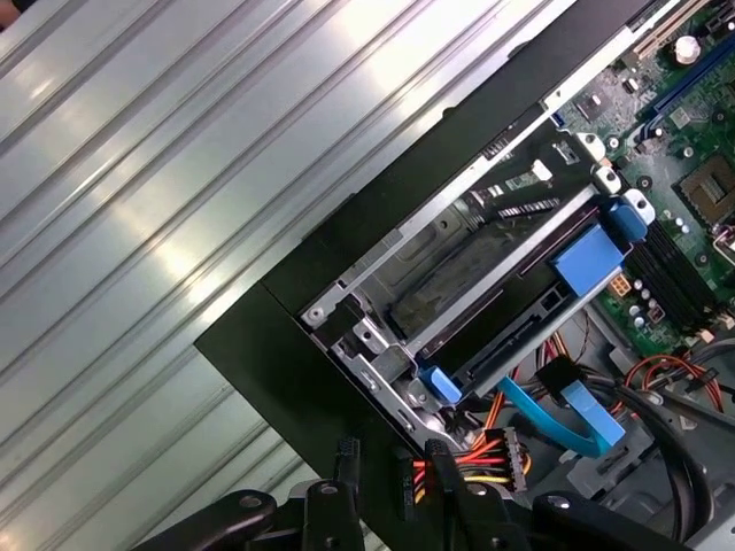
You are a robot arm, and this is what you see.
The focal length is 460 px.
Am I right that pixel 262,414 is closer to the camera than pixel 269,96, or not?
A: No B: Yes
B
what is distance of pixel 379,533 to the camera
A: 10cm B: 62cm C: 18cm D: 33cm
C
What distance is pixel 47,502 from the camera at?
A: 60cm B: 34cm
B
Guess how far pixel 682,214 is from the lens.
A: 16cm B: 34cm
B
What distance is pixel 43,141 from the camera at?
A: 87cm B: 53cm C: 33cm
C
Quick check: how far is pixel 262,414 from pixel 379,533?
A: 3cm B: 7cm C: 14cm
B
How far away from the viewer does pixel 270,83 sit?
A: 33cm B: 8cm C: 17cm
A
